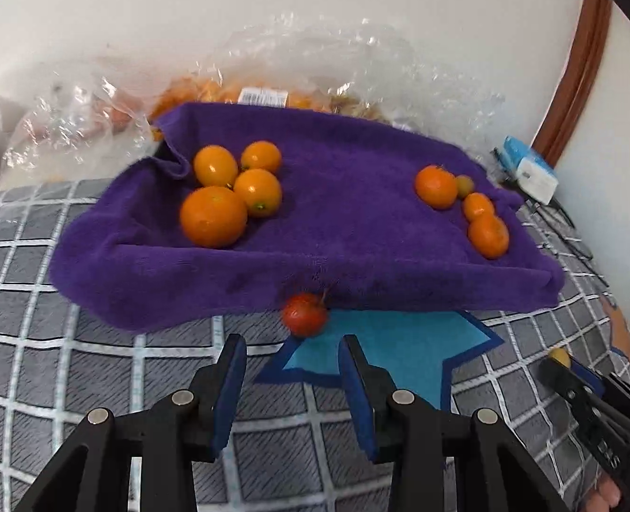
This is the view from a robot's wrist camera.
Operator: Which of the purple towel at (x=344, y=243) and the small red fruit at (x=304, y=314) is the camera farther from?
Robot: the purple towel
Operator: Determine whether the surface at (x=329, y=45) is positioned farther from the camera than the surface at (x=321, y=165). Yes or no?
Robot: yes
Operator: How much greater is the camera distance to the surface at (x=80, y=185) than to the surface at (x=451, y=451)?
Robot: about 111 millimetres
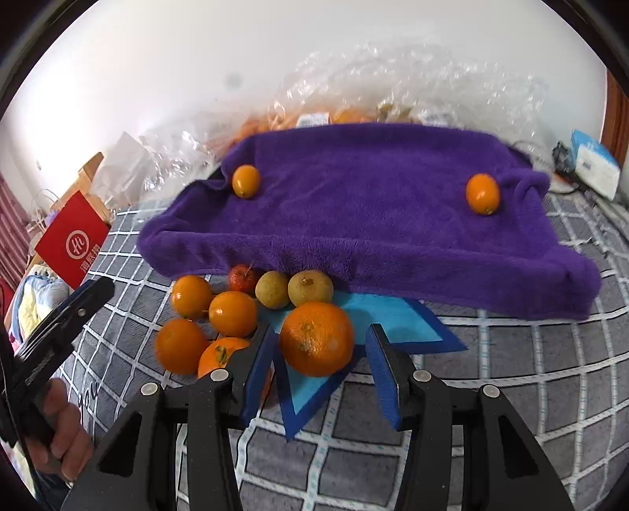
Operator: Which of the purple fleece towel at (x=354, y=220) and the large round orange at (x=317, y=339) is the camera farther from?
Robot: the purple fleece towel
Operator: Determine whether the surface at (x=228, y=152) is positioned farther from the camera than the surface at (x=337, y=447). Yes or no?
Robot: yes
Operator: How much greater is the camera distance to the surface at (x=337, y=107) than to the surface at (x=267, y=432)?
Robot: about 198 millimetres
